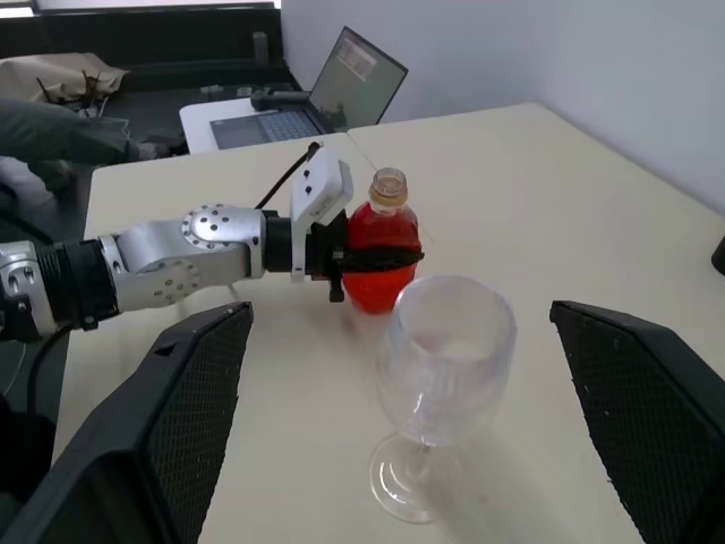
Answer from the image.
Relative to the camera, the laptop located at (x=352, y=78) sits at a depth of 105.1 cm.
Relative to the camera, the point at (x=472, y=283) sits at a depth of 22.4 cm.
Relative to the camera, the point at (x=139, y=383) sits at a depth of 6.6 cm.
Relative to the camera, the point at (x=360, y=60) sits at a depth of 104.6 cm.
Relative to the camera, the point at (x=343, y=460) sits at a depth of 34.1 cm.
